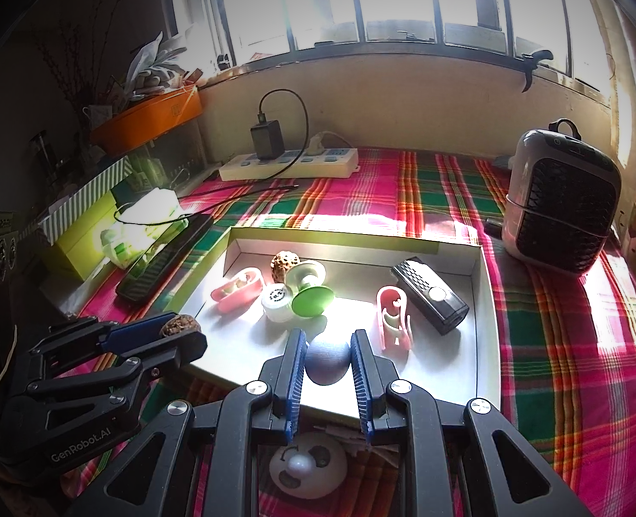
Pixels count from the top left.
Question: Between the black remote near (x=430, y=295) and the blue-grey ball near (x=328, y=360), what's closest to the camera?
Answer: blue-grey ball

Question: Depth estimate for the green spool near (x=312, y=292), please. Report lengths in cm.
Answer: 18.8

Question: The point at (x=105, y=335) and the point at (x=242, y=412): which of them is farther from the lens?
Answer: point at (x=105, y=335)

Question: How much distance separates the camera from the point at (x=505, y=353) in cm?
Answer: 15.0

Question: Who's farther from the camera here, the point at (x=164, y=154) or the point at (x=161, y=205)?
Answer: point at (x=164, y=154)

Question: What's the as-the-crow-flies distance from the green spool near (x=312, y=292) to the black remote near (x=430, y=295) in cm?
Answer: 8.5

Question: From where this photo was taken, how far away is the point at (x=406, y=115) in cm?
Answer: 41.9

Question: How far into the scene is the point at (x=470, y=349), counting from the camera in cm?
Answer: 15.8

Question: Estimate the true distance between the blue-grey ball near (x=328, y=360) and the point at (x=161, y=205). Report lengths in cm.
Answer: 36.0

